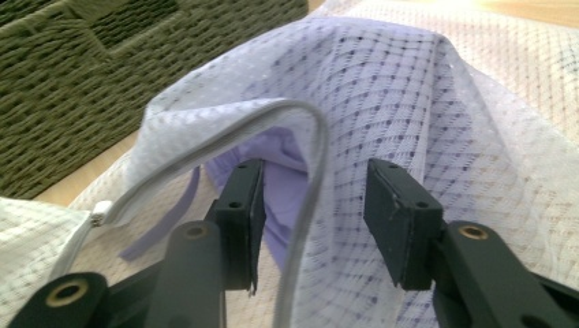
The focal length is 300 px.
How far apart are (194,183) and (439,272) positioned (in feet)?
0.622

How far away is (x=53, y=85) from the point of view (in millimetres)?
249

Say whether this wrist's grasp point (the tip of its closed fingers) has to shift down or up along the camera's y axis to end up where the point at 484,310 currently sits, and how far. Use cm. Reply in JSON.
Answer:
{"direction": "down", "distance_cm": 1.8}

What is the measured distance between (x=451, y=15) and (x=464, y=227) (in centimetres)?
29.7

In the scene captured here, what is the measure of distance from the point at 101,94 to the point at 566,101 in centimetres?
36.3

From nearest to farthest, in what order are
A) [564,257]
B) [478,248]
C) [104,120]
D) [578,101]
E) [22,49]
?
1. [478,248]
2. [564,257]
3. [578,101]
4. [22,49]
5. [104,120]

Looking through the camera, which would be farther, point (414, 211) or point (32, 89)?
point (32, 89)

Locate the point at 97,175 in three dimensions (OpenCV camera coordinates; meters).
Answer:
(-0.177, 0.011, 0.273)

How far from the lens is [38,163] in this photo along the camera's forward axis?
0.868 feet

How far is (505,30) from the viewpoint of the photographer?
0.827 ft

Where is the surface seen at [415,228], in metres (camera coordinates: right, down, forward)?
(0.031, 0.016, 0.072)

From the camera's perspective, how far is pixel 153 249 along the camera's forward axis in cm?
20.2

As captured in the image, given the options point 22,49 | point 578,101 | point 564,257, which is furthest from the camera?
point 22,49

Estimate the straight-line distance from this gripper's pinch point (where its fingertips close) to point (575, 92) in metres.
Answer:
0.206

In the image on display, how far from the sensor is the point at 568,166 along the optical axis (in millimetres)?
165

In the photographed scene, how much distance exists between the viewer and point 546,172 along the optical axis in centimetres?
16.5

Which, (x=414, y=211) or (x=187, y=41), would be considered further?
(x=187, y=41)

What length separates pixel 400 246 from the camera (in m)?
0.077

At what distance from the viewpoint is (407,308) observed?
13.5 cm

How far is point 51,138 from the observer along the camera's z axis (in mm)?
262

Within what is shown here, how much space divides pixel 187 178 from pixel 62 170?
0.145 meters

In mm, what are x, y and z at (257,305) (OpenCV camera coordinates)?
(-17, 79, 164)

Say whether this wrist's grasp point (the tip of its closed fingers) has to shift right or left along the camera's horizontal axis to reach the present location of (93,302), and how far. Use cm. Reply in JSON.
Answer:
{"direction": "left", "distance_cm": 4.3}

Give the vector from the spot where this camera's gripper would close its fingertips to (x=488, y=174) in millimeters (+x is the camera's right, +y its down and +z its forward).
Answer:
(103, -1, 53)

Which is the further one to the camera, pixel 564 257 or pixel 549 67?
pixel 549 67

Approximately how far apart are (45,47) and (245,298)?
24.8 cm

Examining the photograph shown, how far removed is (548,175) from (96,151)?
1.164 ft
